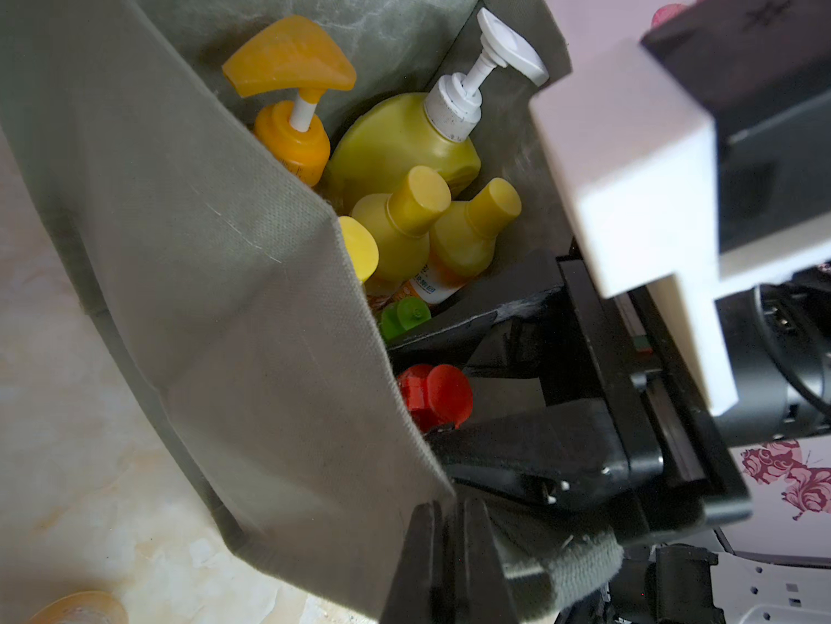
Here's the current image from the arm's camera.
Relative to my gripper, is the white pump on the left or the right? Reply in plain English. To center on the white pump, the arm must translate left.
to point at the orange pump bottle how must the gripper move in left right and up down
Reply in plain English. The end effector points straight at the orange pump bottle after shifting 72 mm left and 80 mm up.
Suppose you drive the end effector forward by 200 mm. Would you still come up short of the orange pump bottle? no
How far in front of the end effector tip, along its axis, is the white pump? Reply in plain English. Projected onto the approach axis, the distance from the fingertips to the white pump comes to 211 mm.
